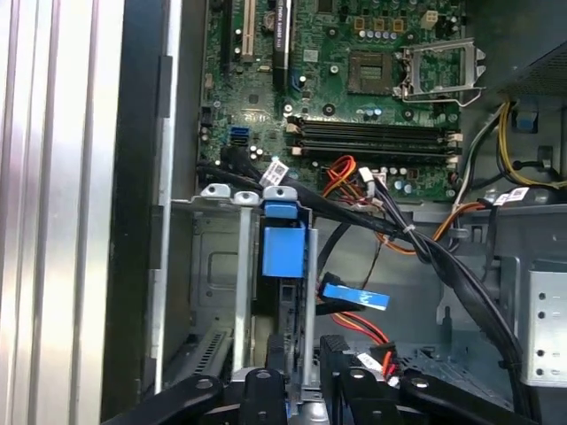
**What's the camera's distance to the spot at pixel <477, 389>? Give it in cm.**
27.1 cm

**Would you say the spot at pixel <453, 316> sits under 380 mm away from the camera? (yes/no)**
Yes

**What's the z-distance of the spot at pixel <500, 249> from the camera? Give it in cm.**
26.3 cm

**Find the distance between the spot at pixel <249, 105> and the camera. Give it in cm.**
33.0 cm

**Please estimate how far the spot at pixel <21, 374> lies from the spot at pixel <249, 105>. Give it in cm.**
34.2 cm

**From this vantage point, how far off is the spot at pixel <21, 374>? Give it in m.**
0.340 m

